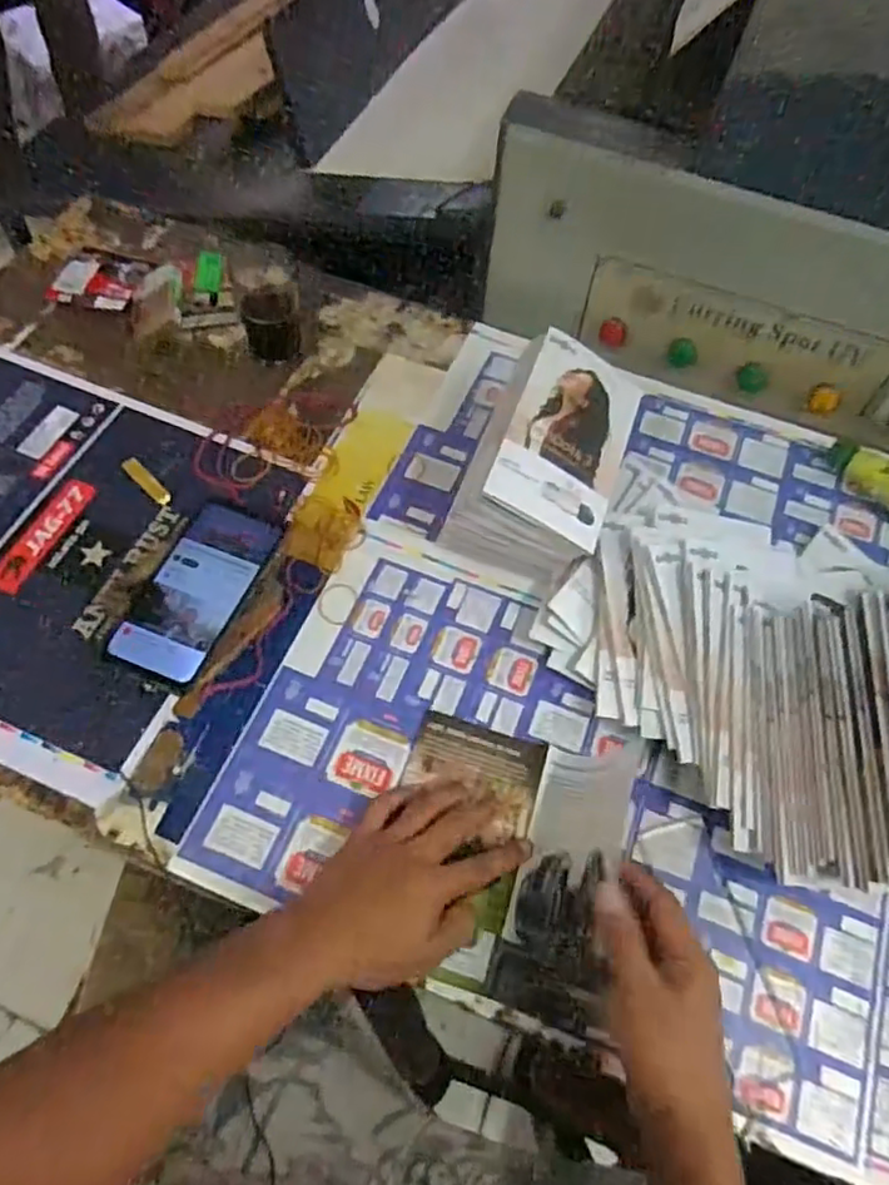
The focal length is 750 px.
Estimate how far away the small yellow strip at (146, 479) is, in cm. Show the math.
Edges: (124, 460), (169, 505)
Actual size ≈ 5.7 cm
Apparent size = sqrt((169 - 124)^2 + (505 - 460)^2) = 64 px
Distance = focal length * actual size / apparent size = 750 * 5.7 / 64 = 66.8 cm
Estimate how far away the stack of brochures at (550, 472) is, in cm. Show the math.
Edges: (595, 353), (503, 568)
Actual size ≈ 19.9 cm
Apparent size = sqrt((595 - 503)^2 + (568 - 353)^2) = 234 px
Distance = focal length * actual size / apparent size = 750 * 19.9 / 234 = 63.8 cm
